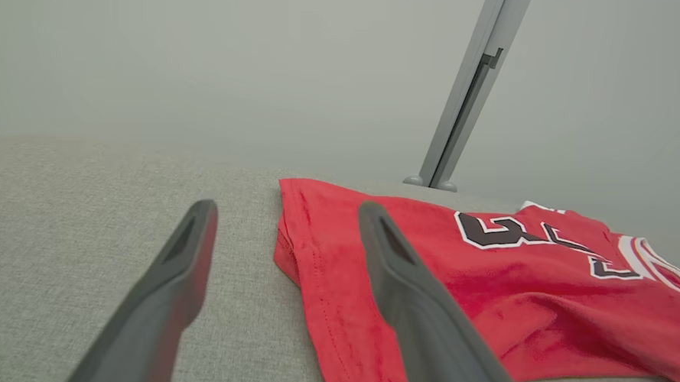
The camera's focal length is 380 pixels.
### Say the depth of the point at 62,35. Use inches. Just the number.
24.4

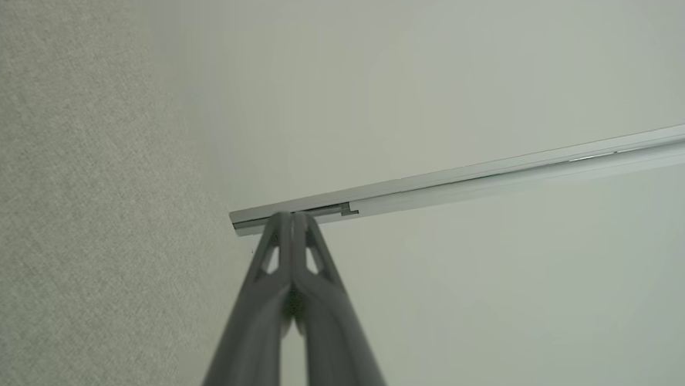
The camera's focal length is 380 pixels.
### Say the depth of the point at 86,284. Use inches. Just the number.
7.5

